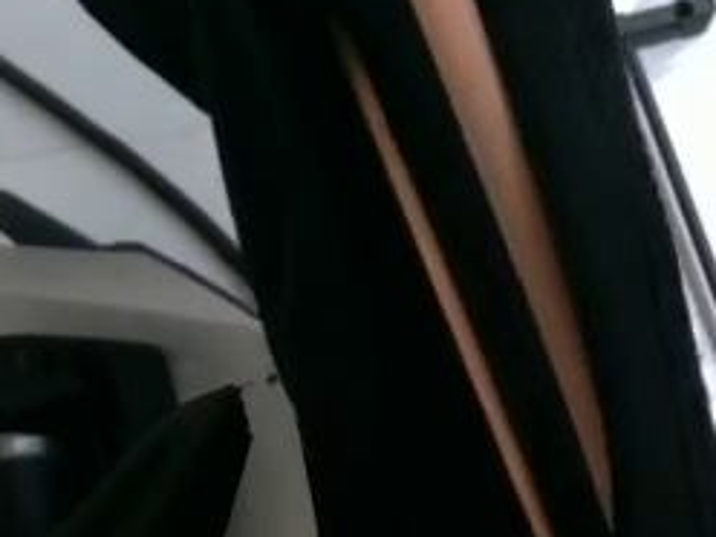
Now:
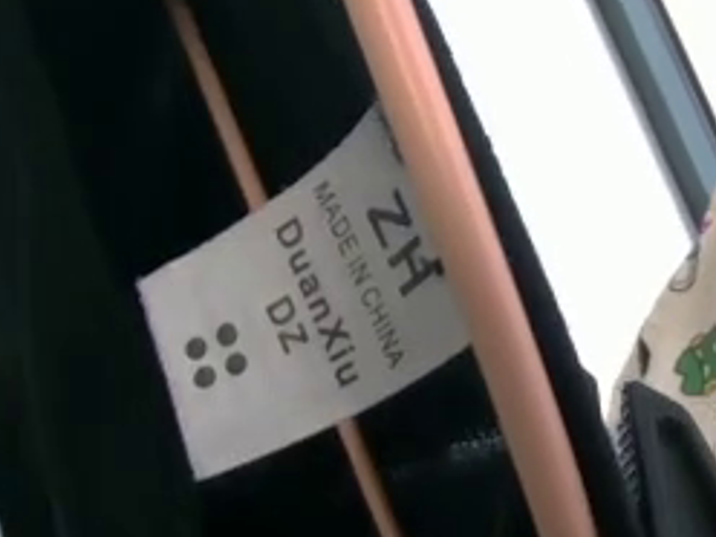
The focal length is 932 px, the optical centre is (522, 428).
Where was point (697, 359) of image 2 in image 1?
out of view
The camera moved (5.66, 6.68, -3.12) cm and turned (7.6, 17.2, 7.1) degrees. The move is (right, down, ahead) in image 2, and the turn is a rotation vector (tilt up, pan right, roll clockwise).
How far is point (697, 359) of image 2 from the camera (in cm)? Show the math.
In image 1: out of view, so can't triangulate
Estimated depth ≈ 65.4 cm
